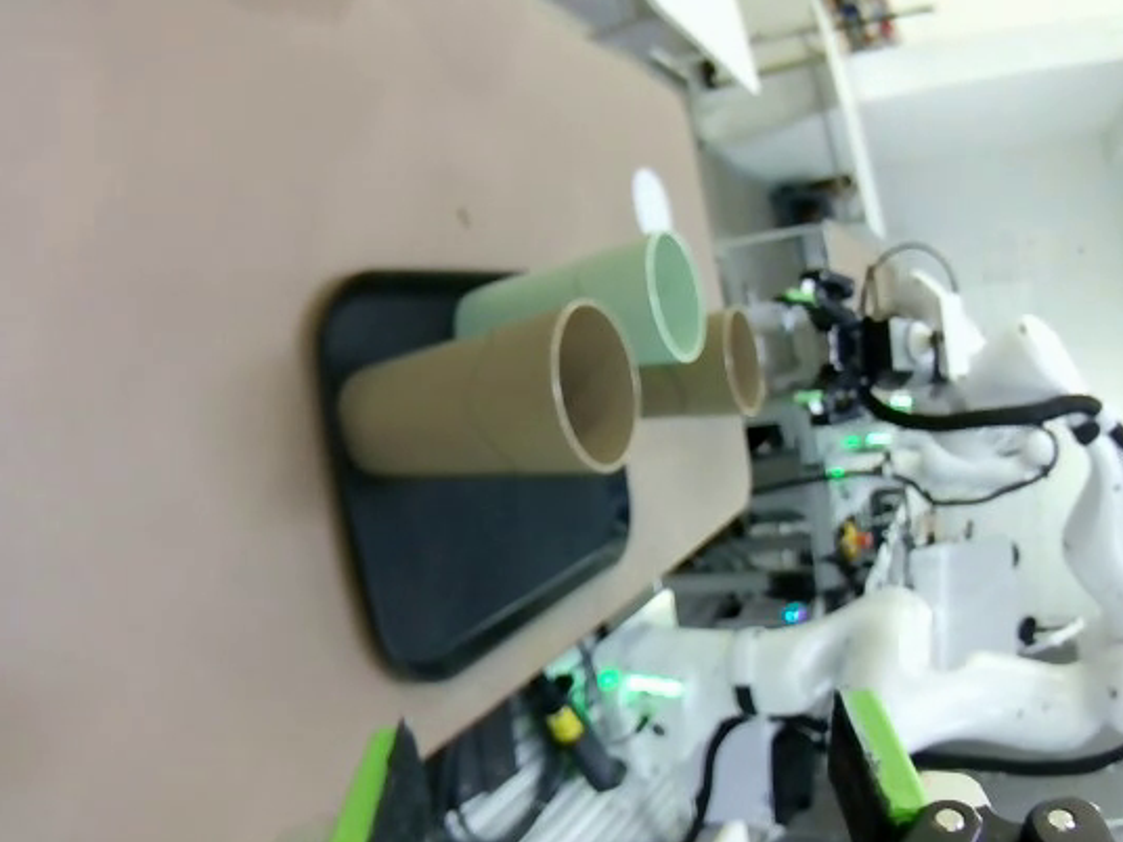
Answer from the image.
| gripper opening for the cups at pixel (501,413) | 74 mm |
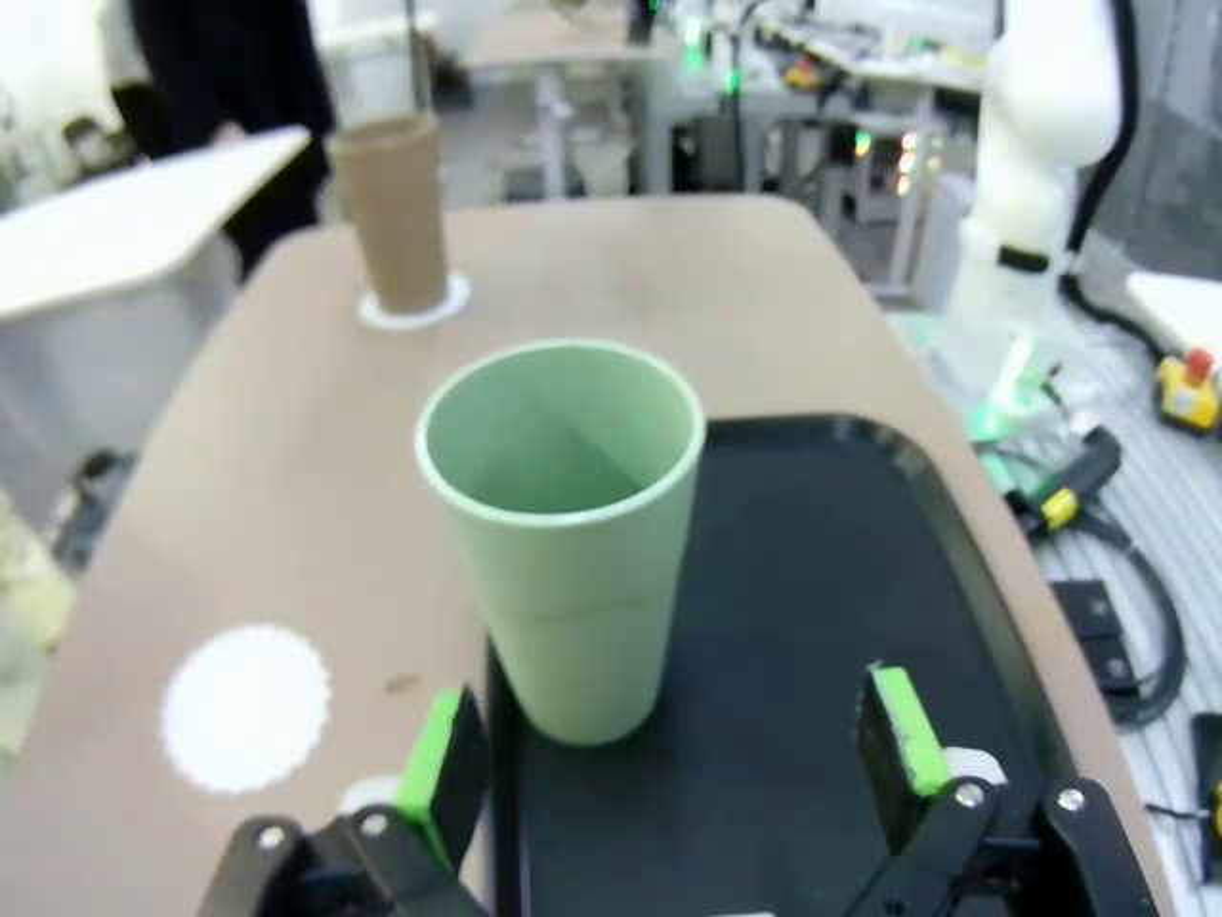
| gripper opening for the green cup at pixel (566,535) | 73 mm |
